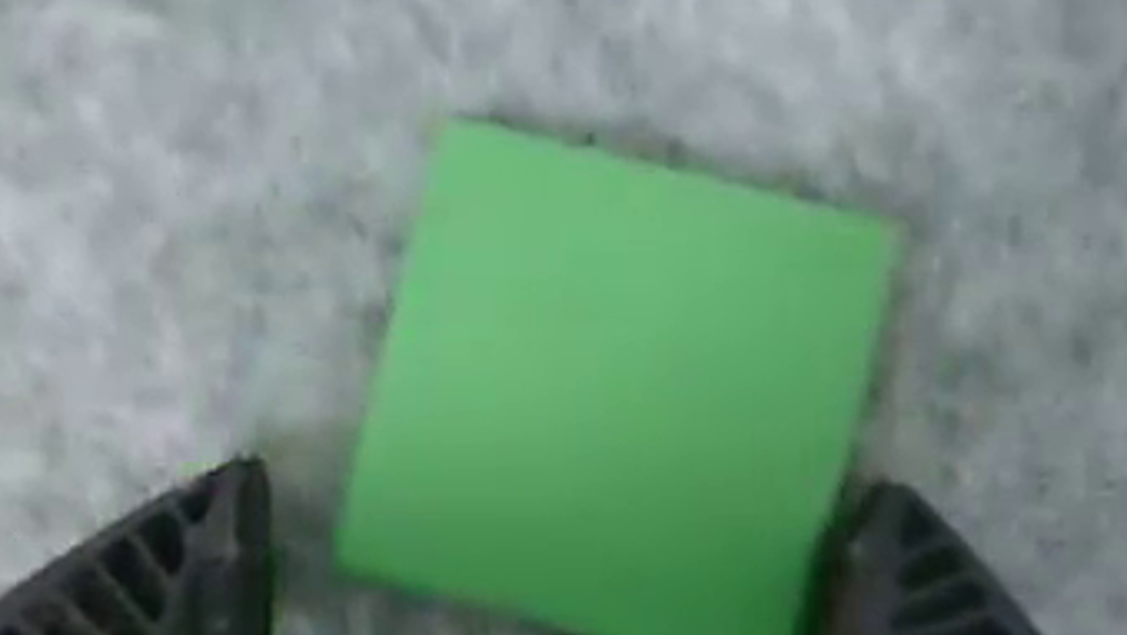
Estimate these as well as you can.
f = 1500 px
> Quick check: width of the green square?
0.034 m.
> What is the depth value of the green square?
0.107 m.
